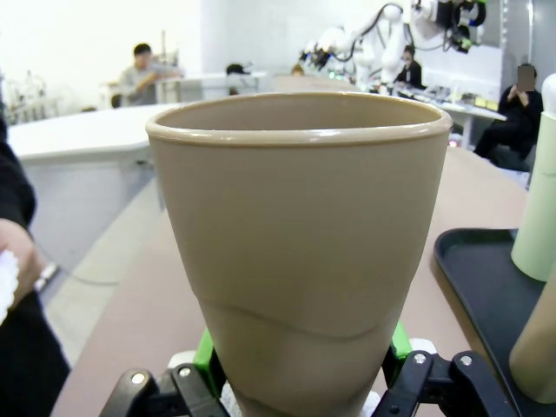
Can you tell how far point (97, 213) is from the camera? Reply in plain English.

Relative to the camera, point (97, 213) sits at a depth of 2.02 meters.

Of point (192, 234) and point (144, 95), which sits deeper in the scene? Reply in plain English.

Of point (192, 234) and point (144, 95), the camera is farther from point (144, 95).

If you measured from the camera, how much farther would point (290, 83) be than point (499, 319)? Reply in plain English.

Seen from the camera, point (290, 83) lies further off than point (499, 319) by about 1.78 meters.

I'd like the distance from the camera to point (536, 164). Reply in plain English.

The z-distance from the camera to point (536, 164) is 0.23 meters.

